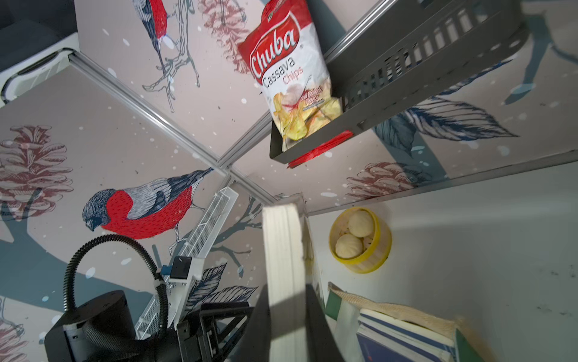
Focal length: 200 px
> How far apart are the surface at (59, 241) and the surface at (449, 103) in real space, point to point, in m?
0.986 m
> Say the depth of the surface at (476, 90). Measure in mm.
386 mm
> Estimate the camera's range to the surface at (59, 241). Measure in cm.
53.0 cm
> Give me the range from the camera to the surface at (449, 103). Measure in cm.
41.9 cm
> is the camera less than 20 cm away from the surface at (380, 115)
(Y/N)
N
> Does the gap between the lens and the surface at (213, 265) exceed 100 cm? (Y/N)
N
